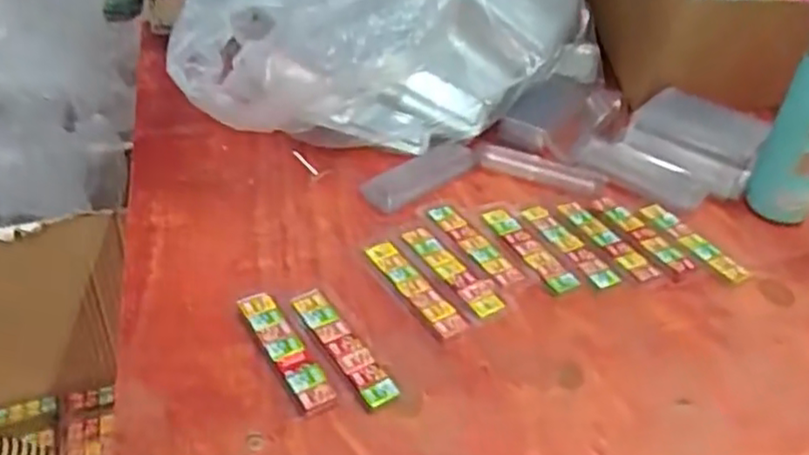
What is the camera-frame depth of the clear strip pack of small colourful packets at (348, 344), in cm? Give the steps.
Opposite edges: (303, 293), (387, 403)
Real size across the line of sight ≈ 10.4 cm
Size in pixels = sqrt((387 - 303)^2 + (403 - 293)^2) = 138 px
Focal length ≈ 690 px
Depth = focal length * real size / size in pixels = 690 * 10.4 / 138 = 52.0 cm
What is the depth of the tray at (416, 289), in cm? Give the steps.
Opposite edges: (374, 244), (458, 333)
Real size across the line of sight ≈ 10.3 cm
Size in pixels = sqrt((458 - 374)^2 + (333 - 244)^2) = 122 px
Depth = focal length * real size / size in pixels = 690 * 10.3 / 122 = 58.3 cm
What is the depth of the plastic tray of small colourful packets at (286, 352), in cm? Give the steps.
Opposite edges: (250, 295), (324, 406)
Real size across the line of sight ≈ 10.0 cm
Size in pixels = sqrt((324 - 250)^2 + (406 - 295)^2) = 133 px
Depth = focal length * real size / size in pixels = 690 * 10.0 / 133 = 51.9 cm
